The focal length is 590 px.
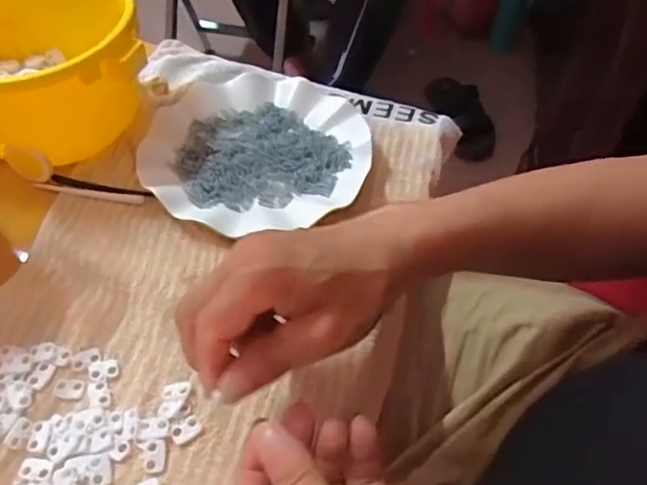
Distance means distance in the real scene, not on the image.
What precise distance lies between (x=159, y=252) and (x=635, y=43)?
178.2 centimetres

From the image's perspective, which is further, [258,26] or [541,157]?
[258,26]

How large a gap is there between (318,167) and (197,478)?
258 mm

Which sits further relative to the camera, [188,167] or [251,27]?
[251,27]

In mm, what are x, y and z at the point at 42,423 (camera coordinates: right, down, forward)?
(-168, 108, 350)

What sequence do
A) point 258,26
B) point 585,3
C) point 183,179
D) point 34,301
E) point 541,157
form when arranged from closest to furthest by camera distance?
point 34,301, point 183,179, point 541,157, point 258,26, point 585,3

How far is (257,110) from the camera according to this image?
0.528 m

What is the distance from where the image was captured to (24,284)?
41.2 centimetres

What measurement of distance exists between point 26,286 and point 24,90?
13.7cm

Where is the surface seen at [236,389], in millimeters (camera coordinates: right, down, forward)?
(-44, 74, 296)

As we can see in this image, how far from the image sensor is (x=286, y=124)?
1.707 feet

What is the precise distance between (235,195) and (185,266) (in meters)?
0.073

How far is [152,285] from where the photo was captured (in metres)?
0.416

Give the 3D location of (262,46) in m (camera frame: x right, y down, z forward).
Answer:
(-0.155, -0.494, 1.486)

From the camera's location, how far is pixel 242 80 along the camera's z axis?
1.763ft

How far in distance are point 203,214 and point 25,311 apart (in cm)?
14.1

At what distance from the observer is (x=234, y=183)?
47.4cm

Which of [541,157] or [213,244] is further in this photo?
[541,157]

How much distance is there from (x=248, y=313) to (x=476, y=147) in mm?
1133

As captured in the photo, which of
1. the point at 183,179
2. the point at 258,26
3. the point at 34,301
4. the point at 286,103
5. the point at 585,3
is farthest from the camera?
the point at 585,3

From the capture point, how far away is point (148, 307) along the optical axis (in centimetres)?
40.6

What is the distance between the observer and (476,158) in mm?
1326

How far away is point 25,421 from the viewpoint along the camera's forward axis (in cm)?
35.1
